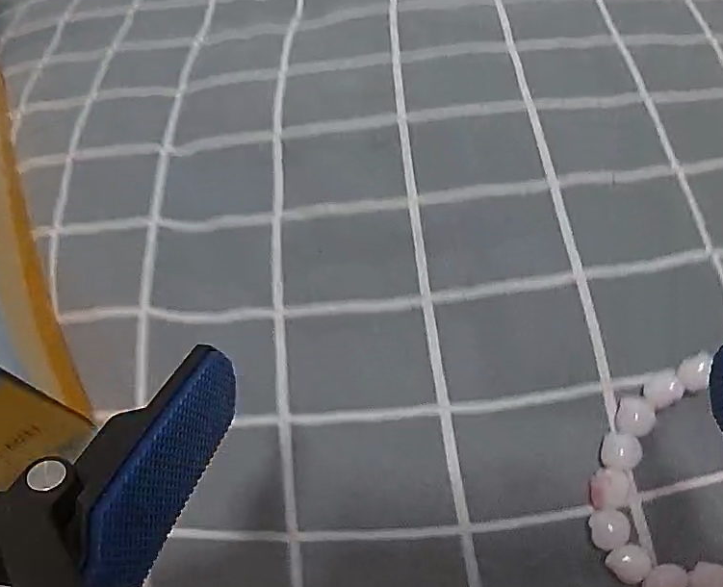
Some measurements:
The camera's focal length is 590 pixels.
Is it more than 0.5 m from the camera to the grey checked bedspread at (378, 136)?
Nope.

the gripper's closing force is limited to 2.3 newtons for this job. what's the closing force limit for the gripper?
the closing force limit is 2.3 newtons.

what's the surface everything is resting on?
grey fabric with white grid lines

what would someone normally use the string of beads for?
wearing as jewellery

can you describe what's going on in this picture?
a gripper with blue textured pads is held over a grey cloth with a white grid pattern. a string of pale pink beads lies at the lower right, and part of something yellow shows along the left edge. most of the cloth in between is empty.

Point (67, 174) closer than point (493, 406)?
Nope.

How far away does point (183, 257) sit from the point where this was shot?
About 0.207 m.

